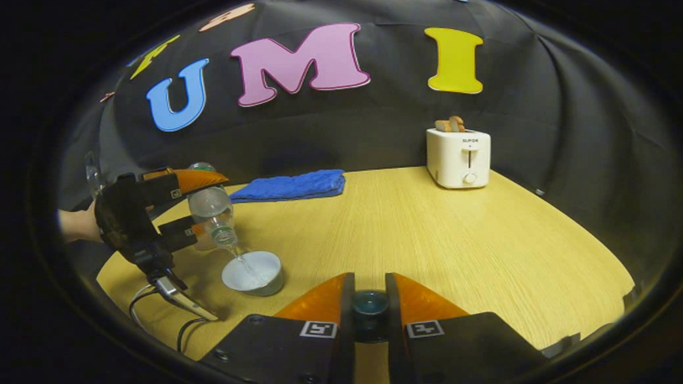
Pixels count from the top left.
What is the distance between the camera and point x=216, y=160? It's about 687 mm away.
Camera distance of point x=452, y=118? The camera is 524 mm from point x=452, y=118.
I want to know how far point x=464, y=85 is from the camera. 505 mm.
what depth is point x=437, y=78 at About 508 mm.
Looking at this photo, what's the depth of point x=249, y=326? 65 mm, roughly.
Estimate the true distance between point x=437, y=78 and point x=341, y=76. They're about 292 mm apart.
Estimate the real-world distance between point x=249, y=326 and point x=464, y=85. About 757 mm apart.
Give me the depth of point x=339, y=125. I'd estimate 624 mm.
